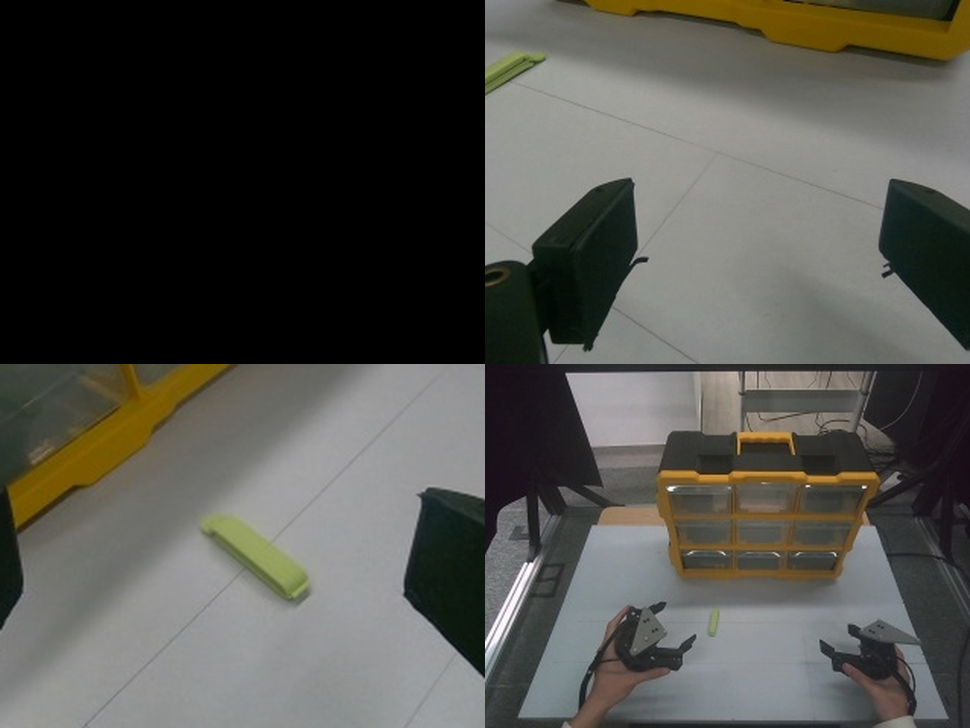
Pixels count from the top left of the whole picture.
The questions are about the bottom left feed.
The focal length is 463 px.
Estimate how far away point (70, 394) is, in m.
0.26
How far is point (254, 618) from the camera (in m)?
0.20
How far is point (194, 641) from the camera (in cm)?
20.4
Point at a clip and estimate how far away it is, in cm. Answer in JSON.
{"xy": [256, 556], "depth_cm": 21.3}
